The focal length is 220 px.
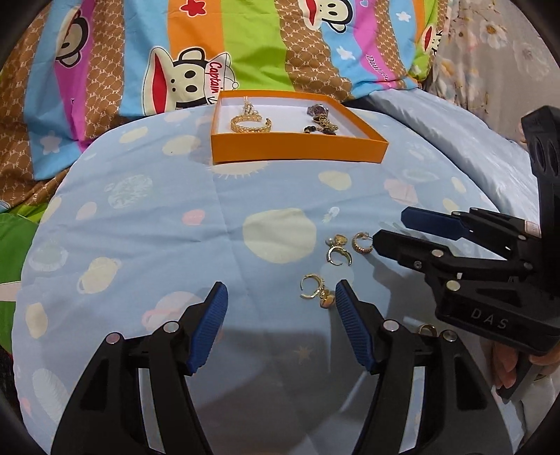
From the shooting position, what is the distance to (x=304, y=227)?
16.5 cm

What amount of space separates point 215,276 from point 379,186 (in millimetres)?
186

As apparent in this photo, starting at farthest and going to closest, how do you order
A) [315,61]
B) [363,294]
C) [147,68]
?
1. [315,61]
2. [147,68]
3. [363,294]

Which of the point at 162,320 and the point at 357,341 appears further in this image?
the point at 162,320

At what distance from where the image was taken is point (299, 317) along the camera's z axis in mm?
120

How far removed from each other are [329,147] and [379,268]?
14.0 cm

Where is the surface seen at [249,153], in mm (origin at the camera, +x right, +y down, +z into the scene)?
(-31, -75, 210)

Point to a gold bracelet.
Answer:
[250, 124]

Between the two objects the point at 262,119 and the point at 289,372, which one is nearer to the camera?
the point at 289,372

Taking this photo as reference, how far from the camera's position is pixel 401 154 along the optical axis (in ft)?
0.921

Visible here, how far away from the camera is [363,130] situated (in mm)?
273

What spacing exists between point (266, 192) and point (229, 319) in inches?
4.41

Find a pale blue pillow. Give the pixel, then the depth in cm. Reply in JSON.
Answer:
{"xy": [455, 140], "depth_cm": 32.0}

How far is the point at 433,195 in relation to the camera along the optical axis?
21.9 centimetres

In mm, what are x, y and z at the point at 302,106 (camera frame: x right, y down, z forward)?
(43, -229, 361)

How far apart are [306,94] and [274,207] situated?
295 millimetres

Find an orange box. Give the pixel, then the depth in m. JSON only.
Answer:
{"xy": [298, 152], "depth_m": 0.219}

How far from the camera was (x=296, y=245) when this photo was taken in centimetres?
15.3

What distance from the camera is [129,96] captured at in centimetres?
31.3

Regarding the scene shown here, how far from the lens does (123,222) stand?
151mm

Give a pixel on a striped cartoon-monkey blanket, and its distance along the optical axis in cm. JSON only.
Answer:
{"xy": [245, 46], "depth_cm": 36.0}
